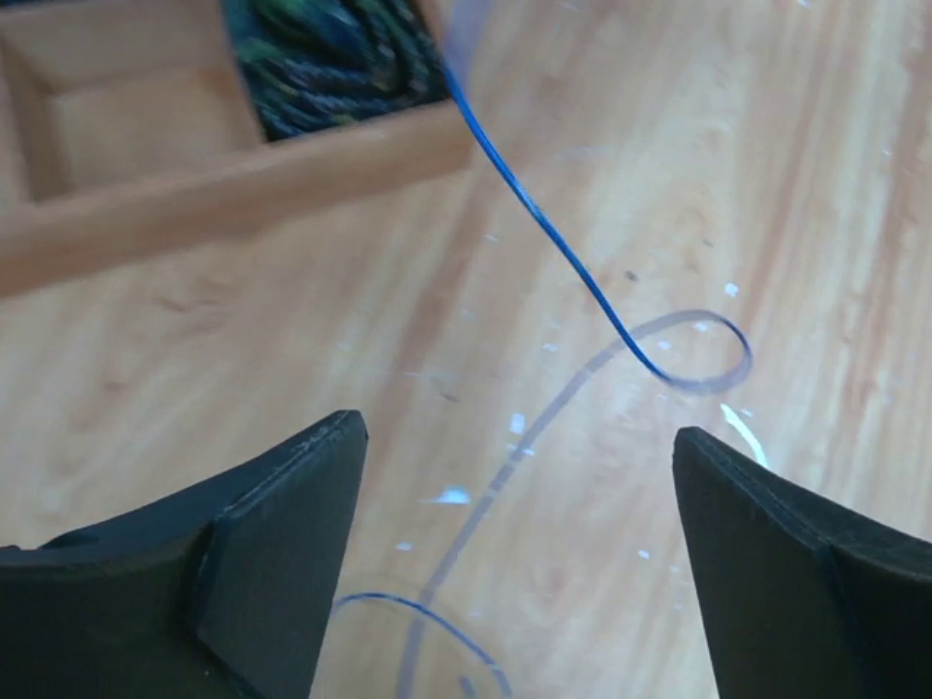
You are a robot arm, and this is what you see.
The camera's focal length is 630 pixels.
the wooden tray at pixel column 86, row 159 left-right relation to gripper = left
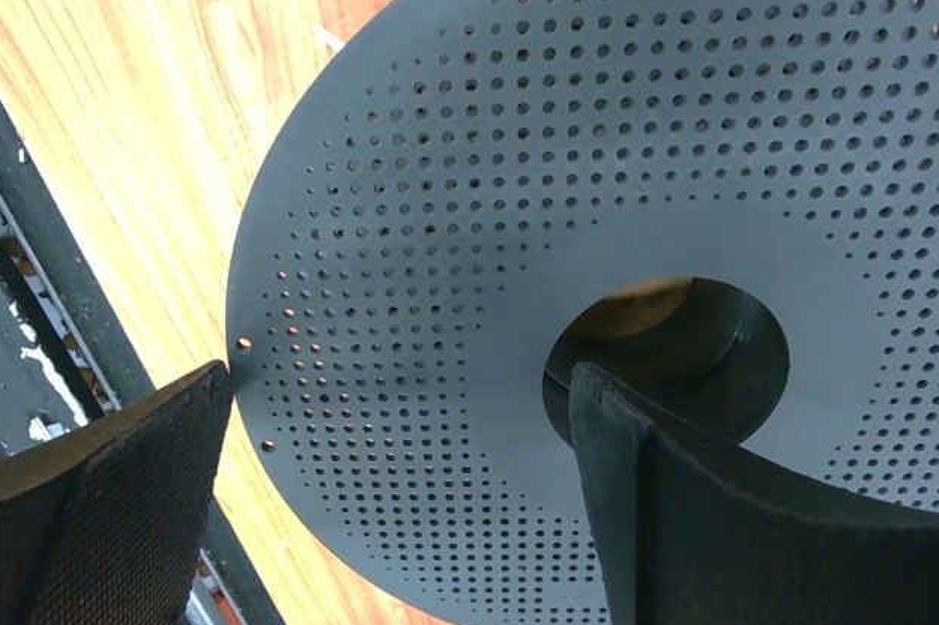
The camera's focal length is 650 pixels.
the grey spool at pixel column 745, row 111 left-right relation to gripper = right
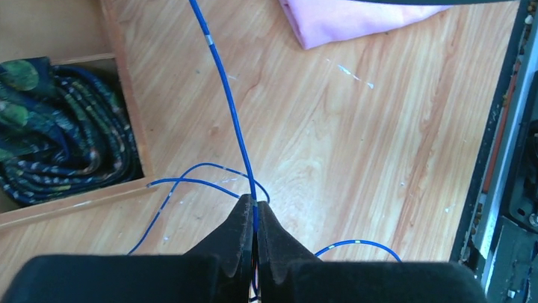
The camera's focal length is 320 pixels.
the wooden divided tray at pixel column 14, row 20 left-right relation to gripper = left
